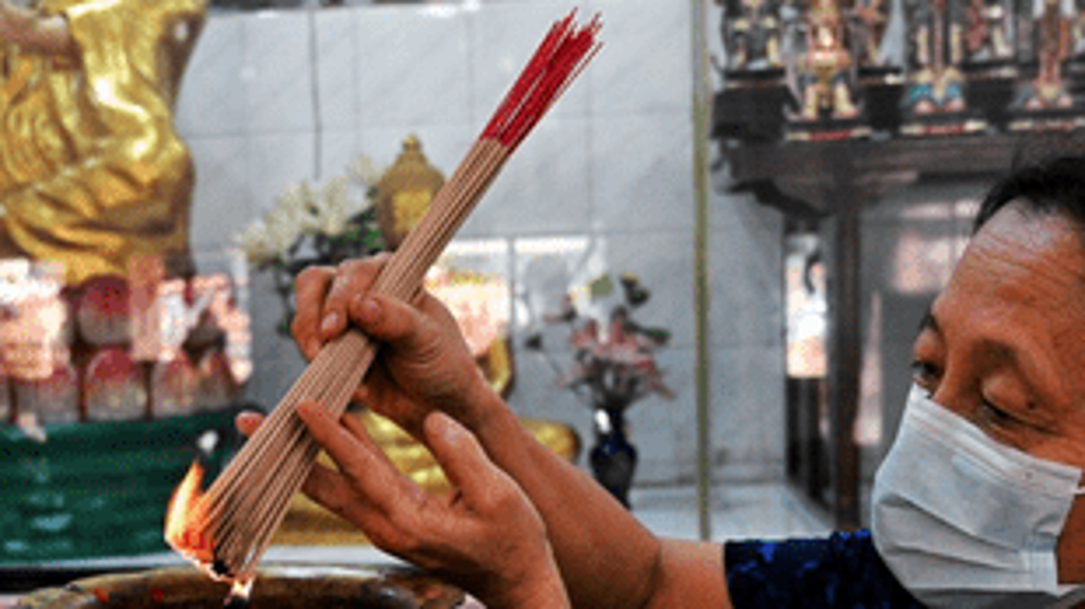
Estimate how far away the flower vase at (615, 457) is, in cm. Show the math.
Opposite edges: (620, 407), (608, 493)
Real size ≈ 17.7 cm
Apparent size = sqrt((620 - 608)^2 + (493 - 407)^2) = 87 px
Focal length ≈ 1480 px
Distance from the camera = focal length * real size / apparent size = 1480 * 17.7 / 87 = 301.1 cm
